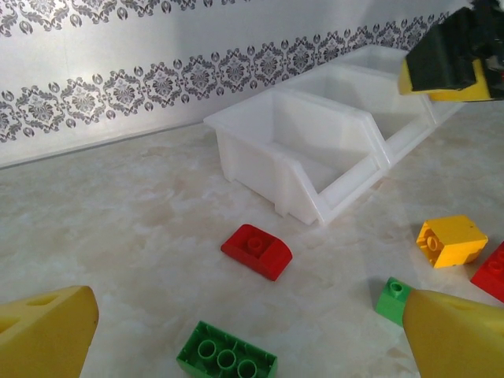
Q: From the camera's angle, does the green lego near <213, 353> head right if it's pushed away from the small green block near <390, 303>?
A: no
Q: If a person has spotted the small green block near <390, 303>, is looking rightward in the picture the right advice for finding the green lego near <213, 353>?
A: no
